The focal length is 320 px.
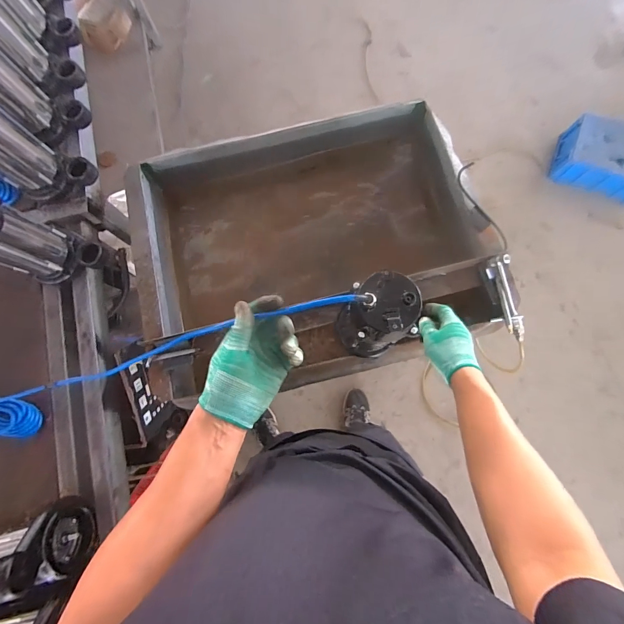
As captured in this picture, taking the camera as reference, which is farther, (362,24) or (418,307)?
(362,24)

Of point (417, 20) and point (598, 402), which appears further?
point (417, 20)

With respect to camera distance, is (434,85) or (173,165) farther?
(434,85)

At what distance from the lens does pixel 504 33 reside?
1.928 metres

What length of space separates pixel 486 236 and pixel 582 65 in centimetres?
181.0

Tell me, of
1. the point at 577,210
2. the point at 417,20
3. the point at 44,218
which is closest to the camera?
the point at 44,218

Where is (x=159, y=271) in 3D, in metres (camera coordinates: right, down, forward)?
(-0.339, -0.091, 0.707)

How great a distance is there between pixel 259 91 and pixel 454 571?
2.033 metres

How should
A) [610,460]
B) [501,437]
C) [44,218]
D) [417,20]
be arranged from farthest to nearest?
[417,20]
[610,460]
[44,218]
[501,437]

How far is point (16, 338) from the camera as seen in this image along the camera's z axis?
73.0cm

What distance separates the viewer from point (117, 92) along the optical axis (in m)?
1.491

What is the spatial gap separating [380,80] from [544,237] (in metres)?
1.100

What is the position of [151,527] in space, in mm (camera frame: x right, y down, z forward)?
(-163, 219, 323)

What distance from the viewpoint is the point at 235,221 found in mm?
878

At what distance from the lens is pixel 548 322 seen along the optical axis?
133.9 centimetres

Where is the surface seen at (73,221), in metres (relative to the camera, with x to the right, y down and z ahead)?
(-0.546, -0.207, 0.727)

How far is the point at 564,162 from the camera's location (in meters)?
1.468

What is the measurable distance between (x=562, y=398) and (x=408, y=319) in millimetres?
1313

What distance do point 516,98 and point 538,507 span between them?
194.9cm

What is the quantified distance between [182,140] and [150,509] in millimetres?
1609

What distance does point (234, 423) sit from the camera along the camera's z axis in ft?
1.220

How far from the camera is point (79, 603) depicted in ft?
0.976

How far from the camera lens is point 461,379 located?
0.465 m
